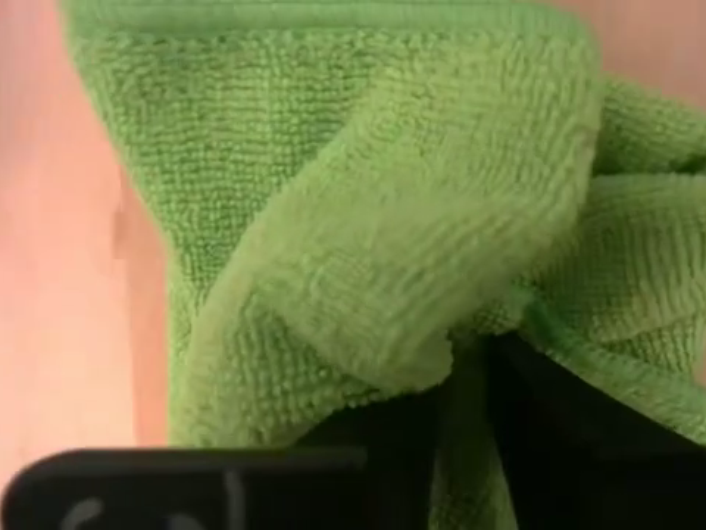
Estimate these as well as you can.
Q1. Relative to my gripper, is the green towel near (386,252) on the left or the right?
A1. Left

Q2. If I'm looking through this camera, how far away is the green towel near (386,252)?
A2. ~3.0 inches

